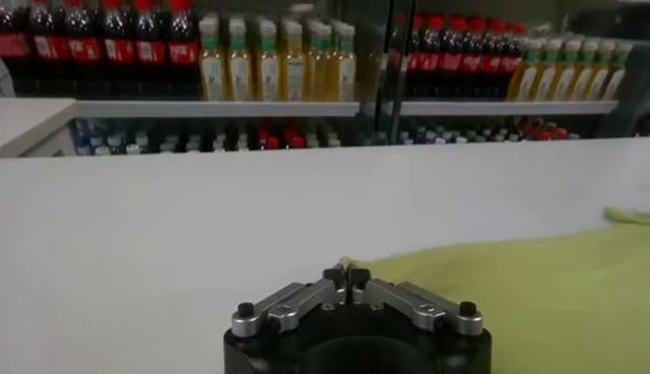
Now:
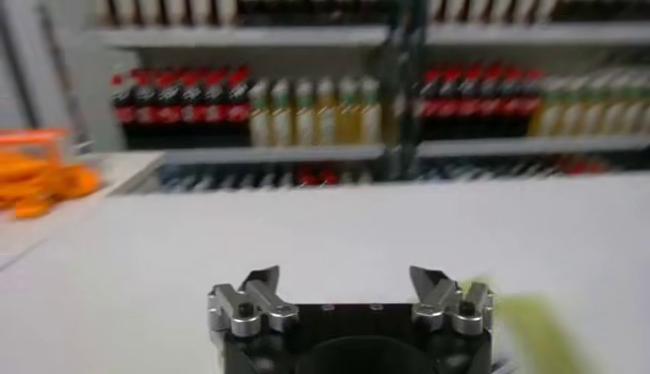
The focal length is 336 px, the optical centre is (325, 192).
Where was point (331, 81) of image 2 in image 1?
[298, 22]
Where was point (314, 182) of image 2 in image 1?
[276, 145]
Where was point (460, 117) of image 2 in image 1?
[444, 73]
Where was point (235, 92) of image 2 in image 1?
[178, 26]
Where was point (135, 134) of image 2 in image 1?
[33, 75]
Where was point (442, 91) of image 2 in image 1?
[426, 43]
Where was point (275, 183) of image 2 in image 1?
[230, 145]
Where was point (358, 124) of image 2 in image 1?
[332, 76]
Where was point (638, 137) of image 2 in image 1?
[603, 103]
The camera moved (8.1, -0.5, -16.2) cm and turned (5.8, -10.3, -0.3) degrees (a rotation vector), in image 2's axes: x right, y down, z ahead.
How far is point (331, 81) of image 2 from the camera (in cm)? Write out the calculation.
Same point in image 1: (298, 22)
Lens distortion: small
Corrected for the turn = (298, 22) rotated by (-5.8, 10.3, 0.3) degrees = (359, 63)
Parallax in x = 359 - 331 = 28 px
Pixels from centre = 359 - 325 = 34 px
Depth = (focal length * move right - pixels from centre * move ahead) / parallax = (336 * 8.1 - 34 * (-16.2)) / 28 = (2721.6 - (-550.8)) / 28 = 3272.4 / 28 = 116.9 cm
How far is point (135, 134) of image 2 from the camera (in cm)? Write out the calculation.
Same point in image 1: (33, 75)
Lens distortion: small
Corrected for the turn = (33, 75) rotated by (-5.8, 10.3, 0.3) degrees = (132, 122)
Parallax in y = 122 - 134 = -12 px
Pixels from centre = 122 - 192 = -70 px
Depth = (focal length * move down - pixels from centre * move ahead) / parallax = (336 * (-0.5) - (-70) * (-16.2)) / (-12) = (-168 - 1134) / (-12) = -1302 / (-12) = 108.5 cm
